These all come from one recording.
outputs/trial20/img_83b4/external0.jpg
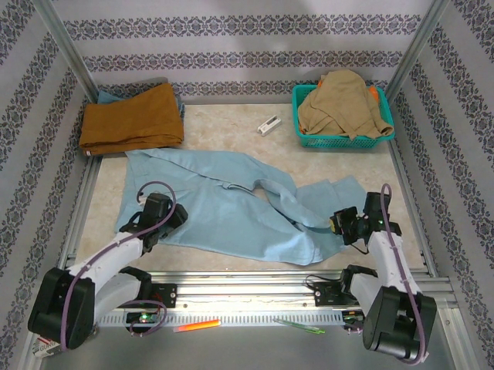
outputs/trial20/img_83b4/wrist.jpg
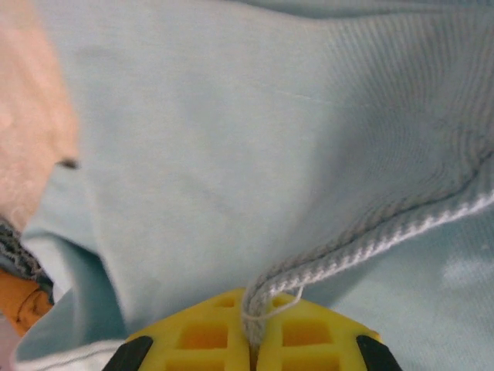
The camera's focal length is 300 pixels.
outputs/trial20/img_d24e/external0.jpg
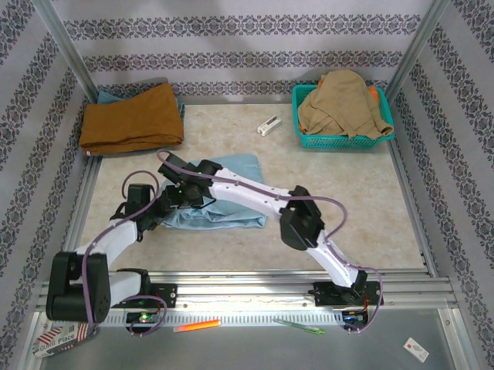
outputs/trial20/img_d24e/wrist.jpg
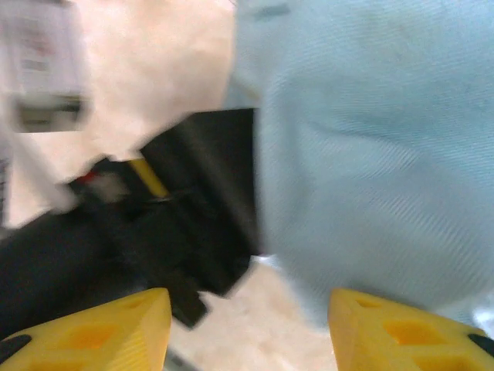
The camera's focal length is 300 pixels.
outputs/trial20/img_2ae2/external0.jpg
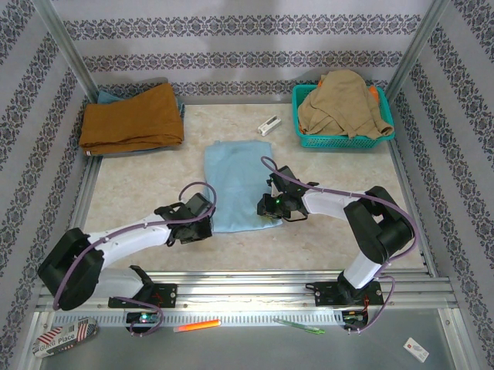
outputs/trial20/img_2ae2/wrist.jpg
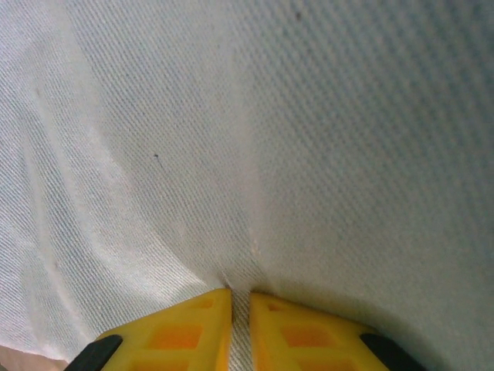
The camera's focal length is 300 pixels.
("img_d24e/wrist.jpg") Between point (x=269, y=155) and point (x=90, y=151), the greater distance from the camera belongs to point (x=90, y=151).
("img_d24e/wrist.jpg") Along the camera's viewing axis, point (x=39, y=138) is 30.3 cm out.
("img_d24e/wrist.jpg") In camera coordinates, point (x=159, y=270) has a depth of 9.8 cm.
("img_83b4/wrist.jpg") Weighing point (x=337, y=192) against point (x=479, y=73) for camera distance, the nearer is point (x=479, y=73).
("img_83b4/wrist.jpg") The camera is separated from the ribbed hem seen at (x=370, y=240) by 7.2 cm.
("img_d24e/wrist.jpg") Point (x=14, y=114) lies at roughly 10.6 cm from the camera.
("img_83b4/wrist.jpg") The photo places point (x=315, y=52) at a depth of 8.9 cm.
